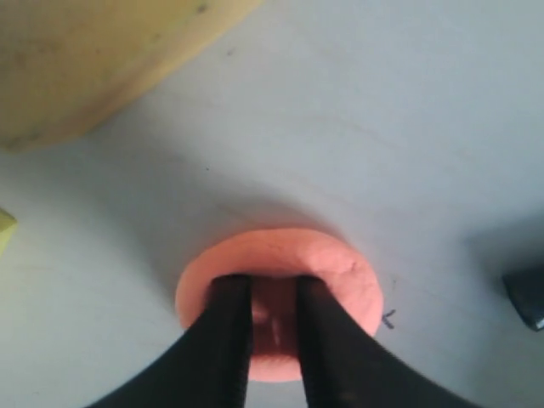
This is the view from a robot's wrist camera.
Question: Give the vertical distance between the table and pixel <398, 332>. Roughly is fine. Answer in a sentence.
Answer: Relative to the table, the height of pixel <398, 332> is 0.00 metres.

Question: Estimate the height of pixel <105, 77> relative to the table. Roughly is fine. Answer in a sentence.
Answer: Pixel <105, 77> is 0.04 metres above the table.

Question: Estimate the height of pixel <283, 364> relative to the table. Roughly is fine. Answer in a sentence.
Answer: Pixel <283, 364> is 0.02 metres above the table.

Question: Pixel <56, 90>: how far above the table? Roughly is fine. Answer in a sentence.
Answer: Relative to the table, the height of pixel <56, 90> is 0.04 metres.

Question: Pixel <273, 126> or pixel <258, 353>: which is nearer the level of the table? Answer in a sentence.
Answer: Of pixel <273, 126> and pixel <258, 353>, pixel <273, 126> is lower.

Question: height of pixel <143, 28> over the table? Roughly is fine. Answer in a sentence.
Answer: Pixel <143, 28> is 0.03 metres above the table.

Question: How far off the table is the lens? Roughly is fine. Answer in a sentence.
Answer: The camera is 0.12 metres above the table.

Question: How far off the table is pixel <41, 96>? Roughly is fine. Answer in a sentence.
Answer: Pixel <41, 96> is 0.04 metres above the table.

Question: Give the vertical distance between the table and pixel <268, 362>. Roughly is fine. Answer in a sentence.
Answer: Measured up from the table, pixel <268, 362> is at 0.02 metres.

